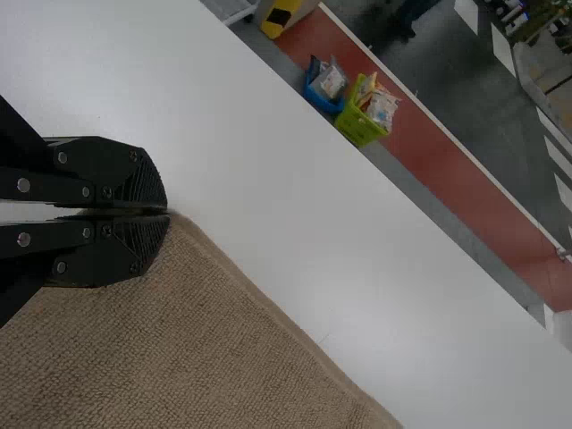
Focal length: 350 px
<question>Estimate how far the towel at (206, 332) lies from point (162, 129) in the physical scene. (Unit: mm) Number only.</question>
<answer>140</answer>
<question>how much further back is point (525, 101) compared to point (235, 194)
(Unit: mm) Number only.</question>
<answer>4816</answer>
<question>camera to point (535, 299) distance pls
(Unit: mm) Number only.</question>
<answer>2301</answer>
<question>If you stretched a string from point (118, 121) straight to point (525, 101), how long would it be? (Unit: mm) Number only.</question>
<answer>6240</answer>
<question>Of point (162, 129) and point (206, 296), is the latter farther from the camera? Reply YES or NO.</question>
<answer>NO.</answer>
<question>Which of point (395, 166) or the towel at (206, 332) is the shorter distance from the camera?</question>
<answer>towel at (206, 332)</answer>
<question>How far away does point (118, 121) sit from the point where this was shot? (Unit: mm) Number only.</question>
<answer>228</answer>
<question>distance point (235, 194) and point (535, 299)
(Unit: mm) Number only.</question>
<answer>2725</answer>
